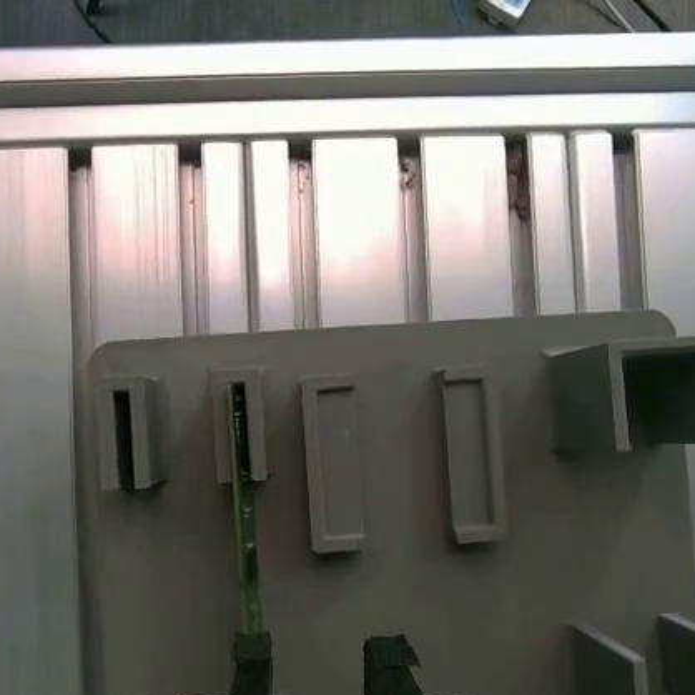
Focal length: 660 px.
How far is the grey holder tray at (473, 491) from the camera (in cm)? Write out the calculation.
Actual size ~ 20.8 cm
Edge pixels: (94, 578), (691, 541)
Size in the image = sqrt((691 - 94)**2 + (578 - 541)**2) = 598 px
Distance = focal length * actual size / size in the image = 660 * 20.8 / 598 = 23.0 cm
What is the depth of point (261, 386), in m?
0.207
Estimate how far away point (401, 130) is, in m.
0.238
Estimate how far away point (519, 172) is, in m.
0.243
